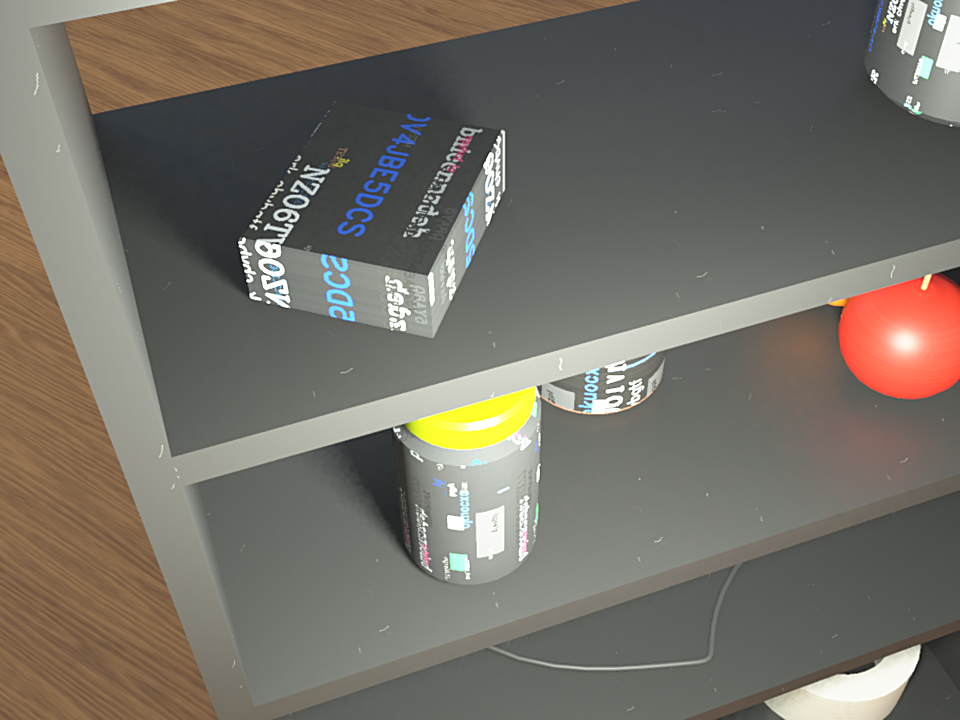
| nearest pick (the box, the jar at pixel (471, 487)) | The box |
| the box width, estimated | 2.9 inches |
| 3D dist the jar at pixel (471, 487) to the box at pixel (376, 218) | 4.8 inches |
